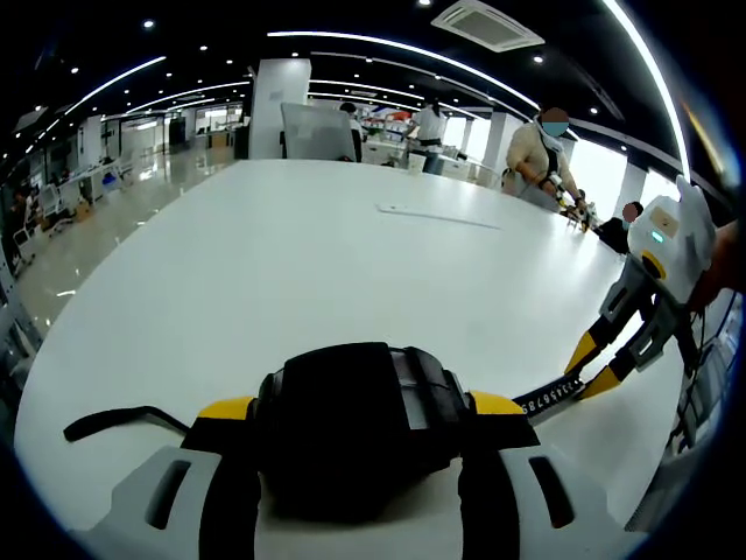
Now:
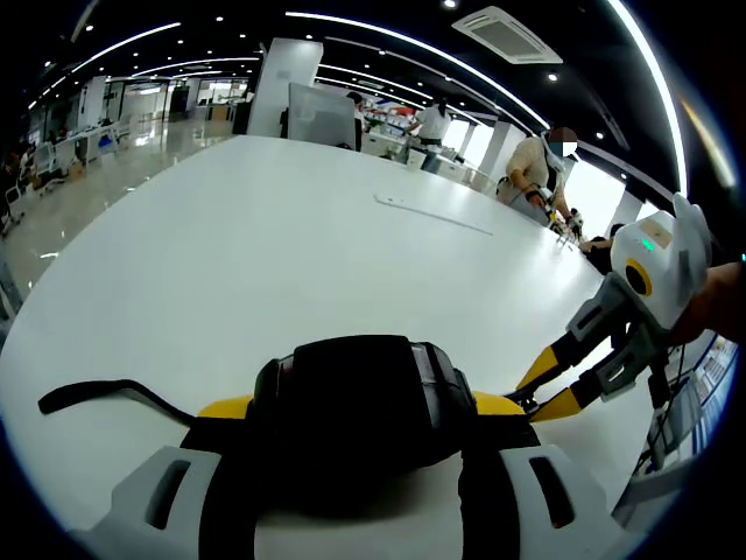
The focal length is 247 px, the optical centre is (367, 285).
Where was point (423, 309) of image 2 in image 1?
[431, 312]
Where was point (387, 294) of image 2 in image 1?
[394, 301]
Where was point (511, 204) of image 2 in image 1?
[520, 195]
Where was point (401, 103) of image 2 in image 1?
[396, 108]
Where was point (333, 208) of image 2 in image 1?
[337, 222]
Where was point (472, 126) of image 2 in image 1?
[469, 121]
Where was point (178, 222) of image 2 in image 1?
[187, 253]
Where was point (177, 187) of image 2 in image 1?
[183, 219]
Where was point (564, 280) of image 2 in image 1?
[583, 264]
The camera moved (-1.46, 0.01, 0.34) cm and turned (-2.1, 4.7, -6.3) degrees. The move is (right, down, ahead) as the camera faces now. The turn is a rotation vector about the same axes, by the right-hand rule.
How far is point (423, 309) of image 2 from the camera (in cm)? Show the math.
Match in image 1: (431, 312)
Lens distortion: small
Without the rotation = (431, 312) rotated by (2.1, -4.7, 6.3) degrees = (407, 308)
Shift in x = 407 − 423 = -16 px
Pixels from centre = 407 − 367 = 40 px
Depth = (focal length × move right − pixels from centre × move ahead) ÷ shift = (247 × (-1.46) − 40 × 0.34) ÷ (-16) = (-360.62 − 13.6) ÷ (-16) = -374.22 ÷ (-16) = 23.4 cm
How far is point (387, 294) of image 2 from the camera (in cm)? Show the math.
Match in image 1: (394, 301)
Lens distortion: small
Without the rotation = (394, 301) rotated by (2.1, -4.7, 6.3) degrees = (372, 294)
Shift in x = 372 − 387 = -15 px
Pixels from centre = 372 − 367 = 5 px
Depth = (focal length × move right − pixels from centre × move ahead) ÷ shift = (247 × (-1.46) − 5 × 0.34) ÷ (-15) = (-360.62 − 1.7) ÷ (-15) = -362.32 ÷ (-15) = 24.2 cm
